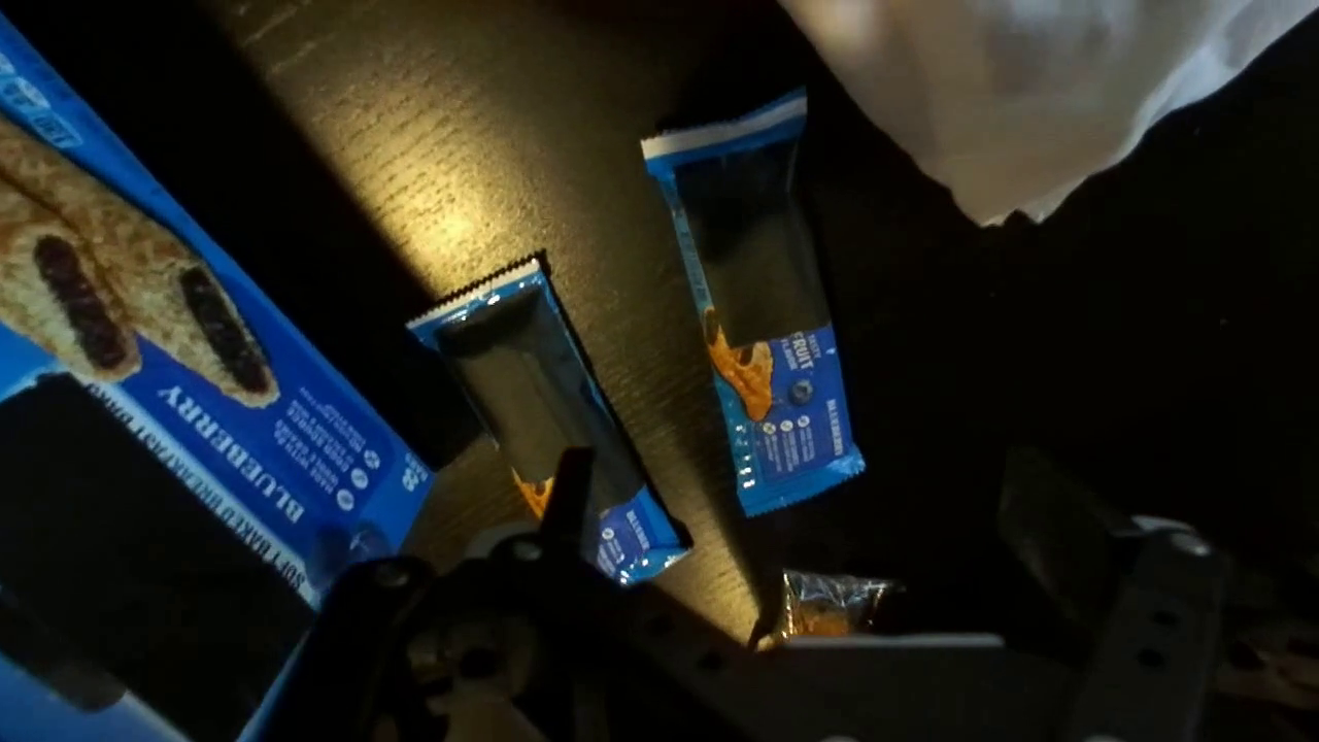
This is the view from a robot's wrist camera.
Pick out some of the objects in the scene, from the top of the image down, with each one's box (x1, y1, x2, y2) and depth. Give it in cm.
- white paper bag: [780, 0, 1319, 224]; 20.8 cm
- blue snack bar wrapper: [0, 18, 432, 742]; 20.2 cm
- blue snack bar wrapper: [642, 91, 865, 516]; 24.3 cm
- blue snack bar wrapper: [408, 258, 686, 585]; 26.3 cm
- clear plastic wrapper: [769, 570, 905, 646]; 31.3 cm

